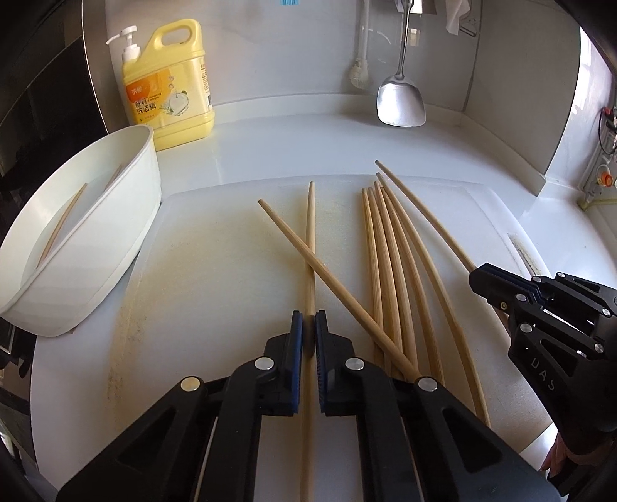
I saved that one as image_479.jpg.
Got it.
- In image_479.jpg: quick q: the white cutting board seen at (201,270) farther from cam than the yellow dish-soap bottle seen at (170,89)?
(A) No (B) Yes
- A
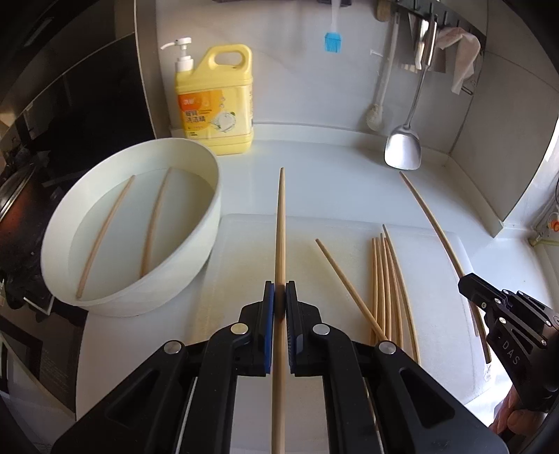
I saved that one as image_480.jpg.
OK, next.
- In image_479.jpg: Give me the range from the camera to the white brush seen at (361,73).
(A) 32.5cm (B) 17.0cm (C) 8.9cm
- A
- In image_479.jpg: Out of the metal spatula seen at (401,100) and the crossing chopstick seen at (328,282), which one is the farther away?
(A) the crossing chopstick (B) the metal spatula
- B
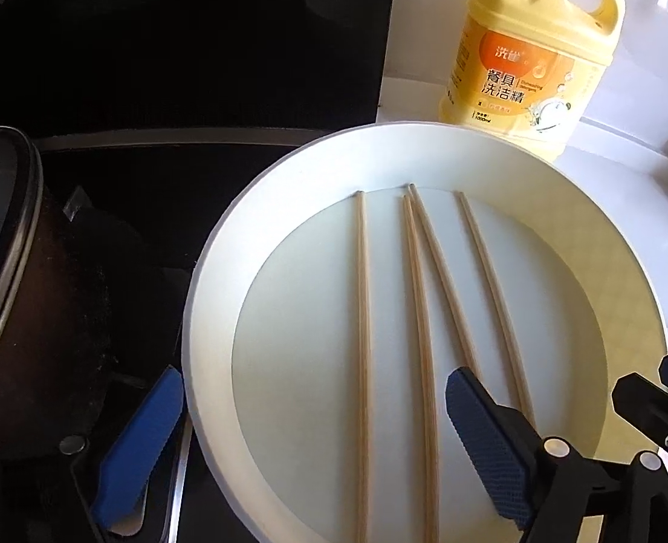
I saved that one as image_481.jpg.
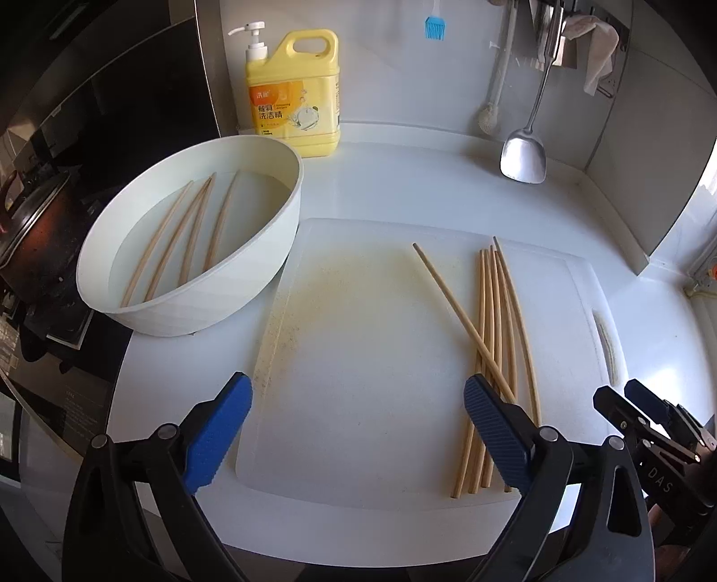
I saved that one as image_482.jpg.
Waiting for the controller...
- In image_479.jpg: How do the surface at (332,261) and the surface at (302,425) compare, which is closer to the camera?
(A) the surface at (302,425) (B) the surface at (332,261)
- A
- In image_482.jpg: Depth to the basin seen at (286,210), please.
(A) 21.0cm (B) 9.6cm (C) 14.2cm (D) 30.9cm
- A
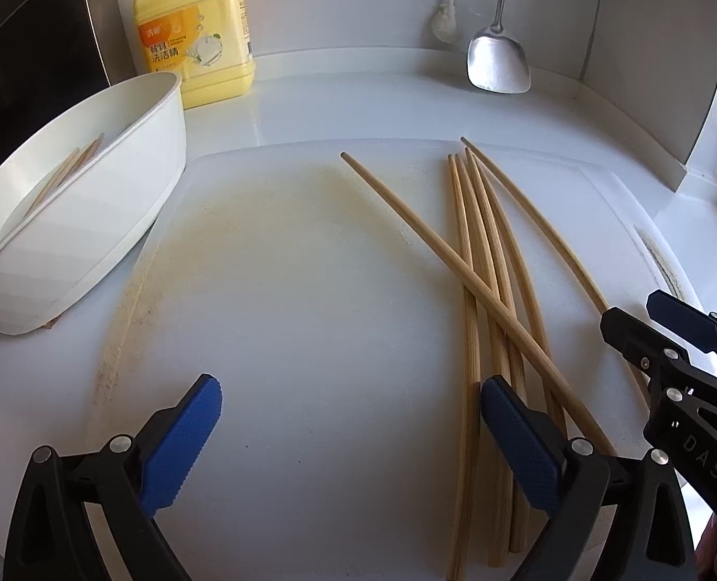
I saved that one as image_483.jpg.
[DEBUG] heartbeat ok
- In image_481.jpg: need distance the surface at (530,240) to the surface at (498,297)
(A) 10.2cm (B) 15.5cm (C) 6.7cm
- C
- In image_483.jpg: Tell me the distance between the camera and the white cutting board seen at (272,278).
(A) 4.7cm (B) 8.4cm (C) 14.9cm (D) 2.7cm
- C
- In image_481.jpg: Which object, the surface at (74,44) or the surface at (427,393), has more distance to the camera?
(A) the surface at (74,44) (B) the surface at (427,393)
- A
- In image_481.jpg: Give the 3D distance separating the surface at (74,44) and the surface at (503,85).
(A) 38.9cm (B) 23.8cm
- A
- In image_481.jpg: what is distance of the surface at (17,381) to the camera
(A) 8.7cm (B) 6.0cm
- A
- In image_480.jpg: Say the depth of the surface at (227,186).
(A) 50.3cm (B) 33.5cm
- B
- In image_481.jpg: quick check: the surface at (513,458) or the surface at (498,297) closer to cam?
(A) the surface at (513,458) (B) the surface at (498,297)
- A
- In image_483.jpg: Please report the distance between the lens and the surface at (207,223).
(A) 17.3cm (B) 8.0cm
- A
